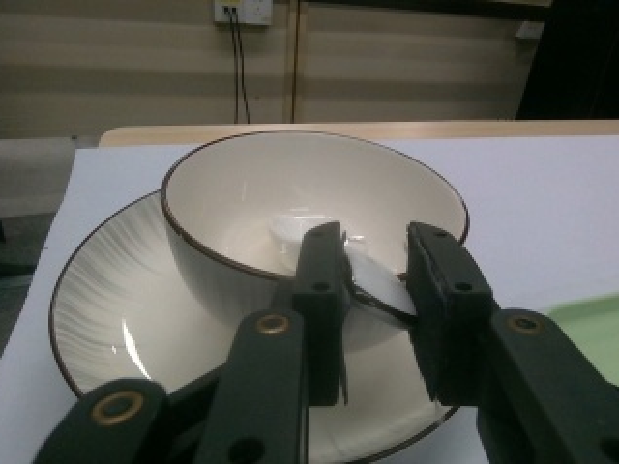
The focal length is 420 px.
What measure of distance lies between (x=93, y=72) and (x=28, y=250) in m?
0.538

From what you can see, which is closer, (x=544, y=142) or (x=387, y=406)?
(x=387, y=406)

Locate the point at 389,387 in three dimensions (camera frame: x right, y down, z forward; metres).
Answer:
(0.032, 0.063, 0.167)

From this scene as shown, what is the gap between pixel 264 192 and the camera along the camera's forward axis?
20.4 cm

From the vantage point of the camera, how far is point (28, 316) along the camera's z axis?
198 millimetres

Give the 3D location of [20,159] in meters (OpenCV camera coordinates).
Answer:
(-1.085, -0.273, 1.638)

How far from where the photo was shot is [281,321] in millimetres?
72

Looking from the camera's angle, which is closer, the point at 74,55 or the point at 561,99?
the point at 74,55

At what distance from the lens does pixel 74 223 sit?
258 mm

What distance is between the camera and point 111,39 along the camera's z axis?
118.8cm

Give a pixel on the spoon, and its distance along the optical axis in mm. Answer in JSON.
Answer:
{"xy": [364, 277], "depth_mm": 92}

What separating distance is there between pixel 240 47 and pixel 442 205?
4.174ft

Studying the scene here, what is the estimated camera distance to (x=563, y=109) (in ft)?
4.382

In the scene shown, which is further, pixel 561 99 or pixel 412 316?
pixel 561 99

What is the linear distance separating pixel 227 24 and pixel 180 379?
127.8cm

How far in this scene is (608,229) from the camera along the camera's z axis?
0.295m

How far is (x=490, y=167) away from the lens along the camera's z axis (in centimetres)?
36.7

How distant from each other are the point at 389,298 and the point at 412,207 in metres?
0.106
